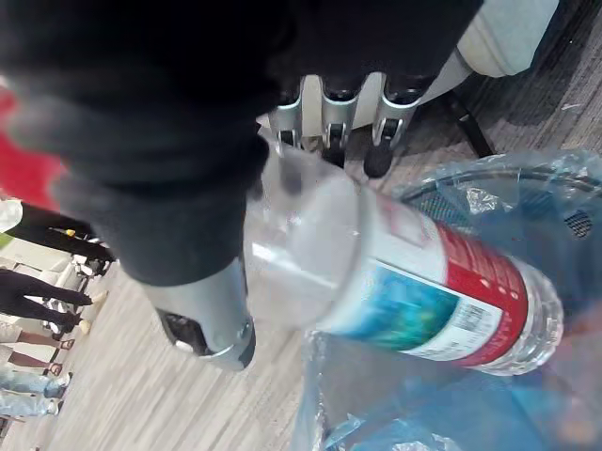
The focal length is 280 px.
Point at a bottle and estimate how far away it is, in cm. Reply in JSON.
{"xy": [500, 319], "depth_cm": 10.5}
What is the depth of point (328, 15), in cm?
4.5
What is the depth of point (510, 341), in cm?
11.1
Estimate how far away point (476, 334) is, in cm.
10.2
